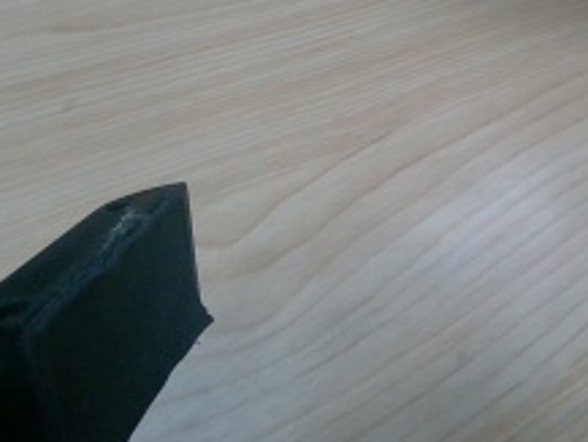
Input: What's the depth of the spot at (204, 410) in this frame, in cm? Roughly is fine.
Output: Looks like 14 centimetres.
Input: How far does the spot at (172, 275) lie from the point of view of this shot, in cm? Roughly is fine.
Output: 9 centimetres.
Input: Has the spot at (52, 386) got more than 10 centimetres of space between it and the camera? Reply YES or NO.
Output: NO
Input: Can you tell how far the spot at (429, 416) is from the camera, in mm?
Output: Looks like 132 millimetres.
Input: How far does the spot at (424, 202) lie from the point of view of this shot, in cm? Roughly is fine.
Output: Around 16 centimetres.
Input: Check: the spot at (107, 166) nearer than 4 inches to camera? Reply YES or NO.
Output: NO
